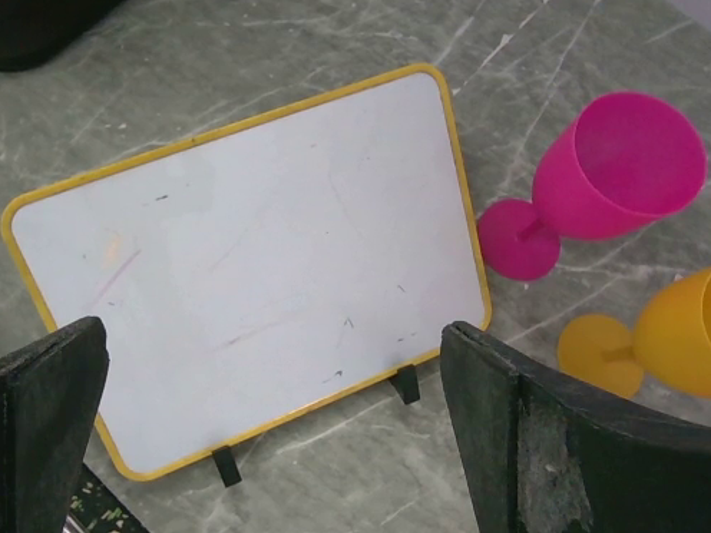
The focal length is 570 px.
> Suppose a robot must pull the pink plastic goblet, not push it, so it ends up further off-centre in the image. Which side of the pink plastic goblet should the gripper hold, right or left?
right
> If arms enter from the left and right edges of the photo and the nearer arm always does the grasp, should the left arm take the pink plastic goblet?
no
